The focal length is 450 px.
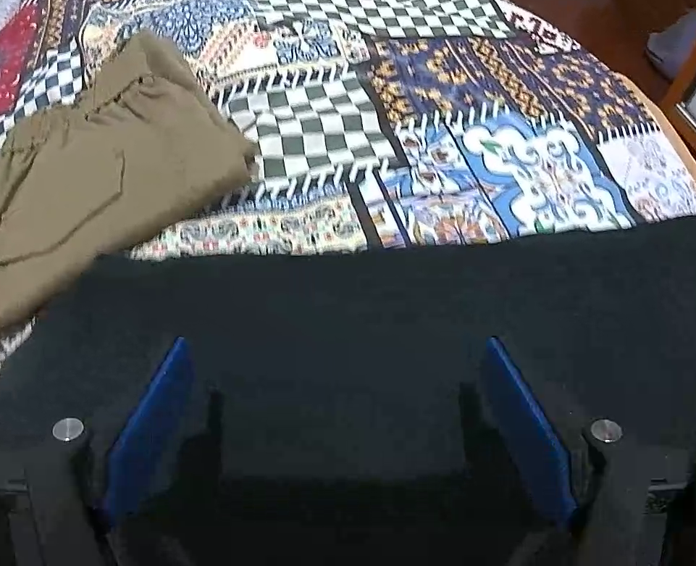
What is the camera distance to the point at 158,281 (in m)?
0.199

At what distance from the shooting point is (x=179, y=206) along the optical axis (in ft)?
0.788

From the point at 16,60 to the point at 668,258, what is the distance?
657mm

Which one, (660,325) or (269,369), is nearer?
(269,369)

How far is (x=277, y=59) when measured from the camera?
315 millimetres

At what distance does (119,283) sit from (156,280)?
2.1 cm

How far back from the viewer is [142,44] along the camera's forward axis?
0.292 meters

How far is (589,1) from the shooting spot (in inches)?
61.26

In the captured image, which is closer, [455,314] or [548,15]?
[455,314]

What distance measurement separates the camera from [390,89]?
326 mm

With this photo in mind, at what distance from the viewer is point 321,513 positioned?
15.3 centimetres

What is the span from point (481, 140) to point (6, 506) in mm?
336

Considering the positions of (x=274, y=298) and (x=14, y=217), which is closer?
(x=274, y=298)

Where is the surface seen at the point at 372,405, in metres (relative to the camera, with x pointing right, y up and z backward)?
(0.010, -0.050, -0.177)

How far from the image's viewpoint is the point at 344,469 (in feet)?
0.535

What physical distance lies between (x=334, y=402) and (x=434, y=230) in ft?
0.415

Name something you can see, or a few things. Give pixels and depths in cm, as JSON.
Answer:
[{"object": "patchwork bedspread", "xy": [408, 60], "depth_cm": 32.3}]

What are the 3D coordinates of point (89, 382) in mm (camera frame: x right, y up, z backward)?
(-118, -49, -178)
